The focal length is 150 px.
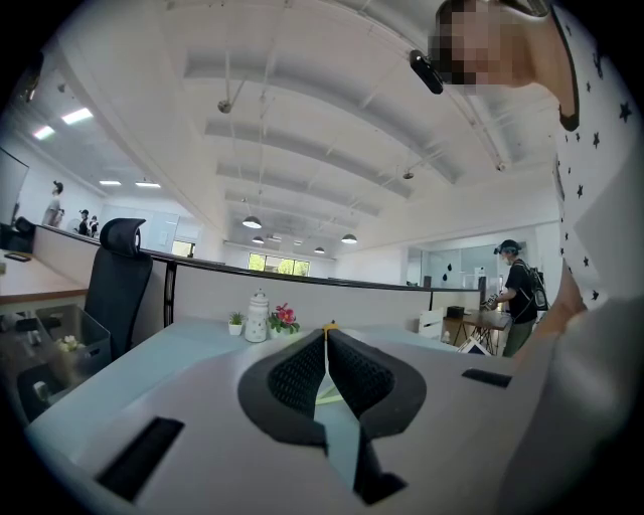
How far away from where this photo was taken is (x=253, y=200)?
184.27 inches

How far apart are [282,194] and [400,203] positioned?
3.817 meters

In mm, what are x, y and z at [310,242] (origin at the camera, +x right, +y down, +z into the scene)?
(-562, -500, 6405)

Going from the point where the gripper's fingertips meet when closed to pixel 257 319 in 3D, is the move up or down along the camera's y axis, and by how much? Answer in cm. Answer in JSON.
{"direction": "down", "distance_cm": 18.0}

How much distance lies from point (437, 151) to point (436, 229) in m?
2.000

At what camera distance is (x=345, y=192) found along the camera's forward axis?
4399 mm

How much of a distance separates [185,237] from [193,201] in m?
1.738

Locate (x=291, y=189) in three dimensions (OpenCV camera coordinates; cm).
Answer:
(-93.0, -187.6, 412.0)

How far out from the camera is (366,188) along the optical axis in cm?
406.0

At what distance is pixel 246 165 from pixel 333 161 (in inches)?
88.10

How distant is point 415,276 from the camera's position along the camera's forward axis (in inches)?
190.17

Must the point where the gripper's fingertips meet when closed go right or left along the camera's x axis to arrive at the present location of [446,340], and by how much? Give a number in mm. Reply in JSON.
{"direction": "right", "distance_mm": 984}

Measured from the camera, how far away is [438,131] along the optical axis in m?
1.811

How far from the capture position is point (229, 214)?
5.230 metres

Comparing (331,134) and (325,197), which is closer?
(331,134)

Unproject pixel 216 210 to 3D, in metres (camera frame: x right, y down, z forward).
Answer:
(-3.394, -1.399, 4.149)

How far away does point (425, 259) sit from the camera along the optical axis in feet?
15.956

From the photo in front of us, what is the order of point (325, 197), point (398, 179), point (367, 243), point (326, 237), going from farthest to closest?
point (326, 237), point (367, 243), point (325, 197), point (398, 179)

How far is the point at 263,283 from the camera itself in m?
0.686

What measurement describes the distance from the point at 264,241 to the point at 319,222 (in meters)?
2.366

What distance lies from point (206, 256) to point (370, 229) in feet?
19.377

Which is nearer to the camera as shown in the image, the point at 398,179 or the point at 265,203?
the point at 398,179

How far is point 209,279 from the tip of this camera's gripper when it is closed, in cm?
72.2

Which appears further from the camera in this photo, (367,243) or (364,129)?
(367,243)

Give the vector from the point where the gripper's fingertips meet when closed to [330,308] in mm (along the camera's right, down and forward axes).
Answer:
(30, 239, 686)

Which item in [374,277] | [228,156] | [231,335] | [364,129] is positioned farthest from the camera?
[374,277]

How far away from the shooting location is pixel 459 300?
1.397m
